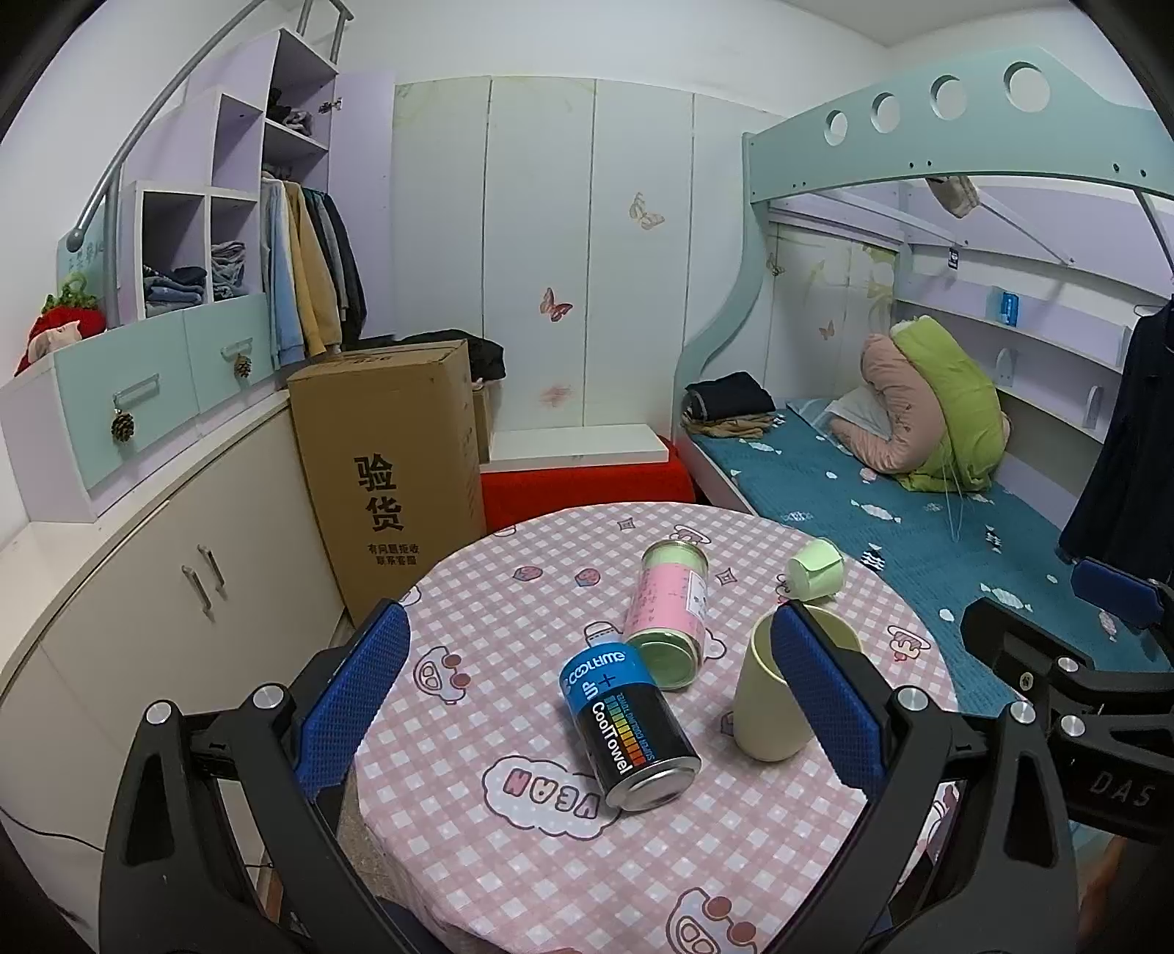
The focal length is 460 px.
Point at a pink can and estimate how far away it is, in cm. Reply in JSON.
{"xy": [666, 630], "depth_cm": 32.8}
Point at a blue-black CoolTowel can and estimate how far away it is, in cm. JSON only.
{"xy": [642, 756], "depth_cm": 23.1}
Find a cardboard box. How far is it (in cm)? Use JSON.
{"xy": [381, 422], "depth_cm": 102.9}
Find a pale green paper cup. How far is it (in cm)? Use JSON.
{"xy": [817, 568], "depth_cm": 41.3}
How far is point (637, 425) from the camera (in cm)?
189.3
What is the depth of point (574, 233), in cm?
155.2
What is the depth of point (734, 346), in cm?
180.9
